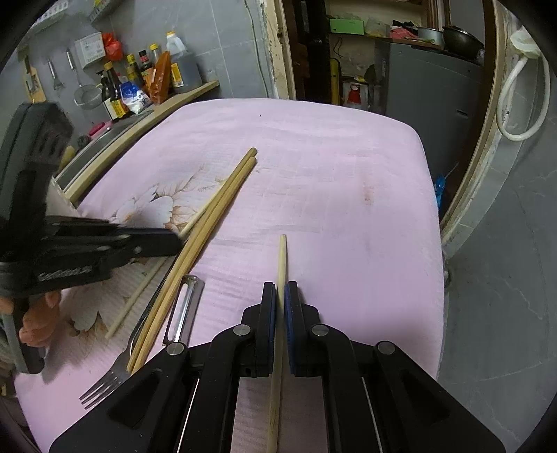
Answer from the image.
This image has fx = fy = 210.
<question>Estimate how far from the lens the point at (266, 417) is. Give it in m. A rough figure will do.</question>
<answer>Roughly 0.08 m</answer>
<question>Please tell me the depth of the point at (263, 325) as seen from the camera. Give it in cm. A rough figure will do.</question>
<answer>Roughly 8 cm</answer>
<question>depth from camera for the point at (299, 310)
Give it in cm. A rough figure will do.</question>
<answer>Roughly 9 cm</answer>
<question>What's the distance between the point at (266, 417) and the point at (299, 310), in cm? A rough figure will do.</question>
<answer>Roughly 6 cm</answer>
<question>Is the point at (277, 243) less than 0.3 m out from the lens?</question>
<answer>Yes</answer>
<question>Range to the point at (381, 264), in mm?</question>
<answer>Roughly 121 mm</answer>
